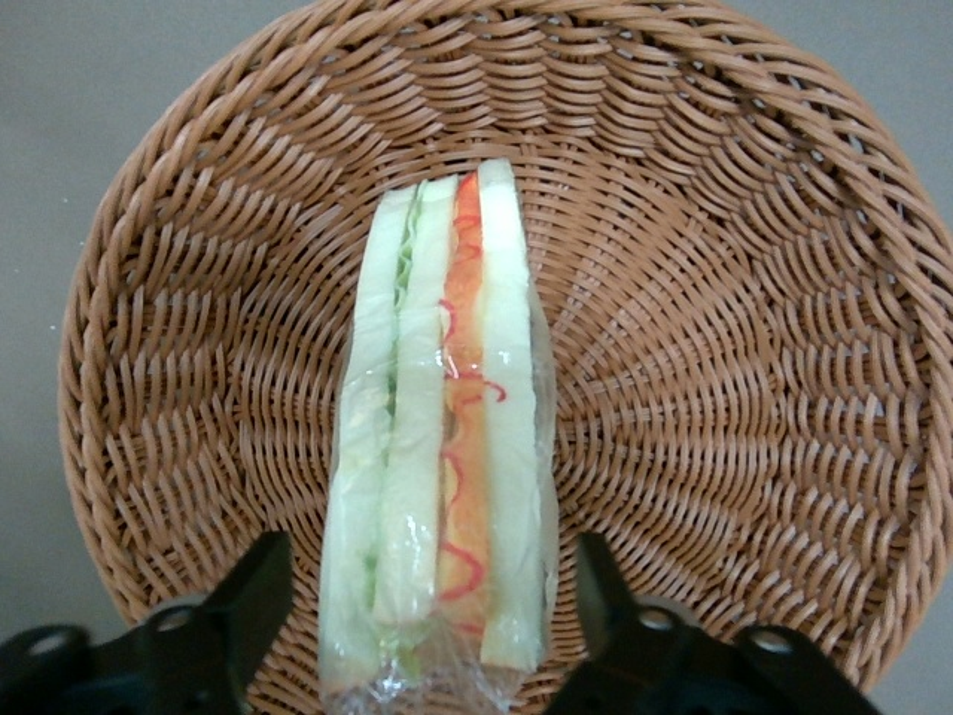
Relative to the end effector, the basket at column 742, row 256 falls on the right.
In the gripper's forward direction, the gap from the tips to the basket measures 6.0 cm.
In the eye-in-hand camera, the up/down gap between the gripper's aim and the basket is 8.3 cm up.
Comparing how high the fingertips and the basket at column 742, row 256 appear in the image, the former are lower.
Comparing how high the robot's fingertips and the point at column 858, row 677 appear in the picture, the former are higher.
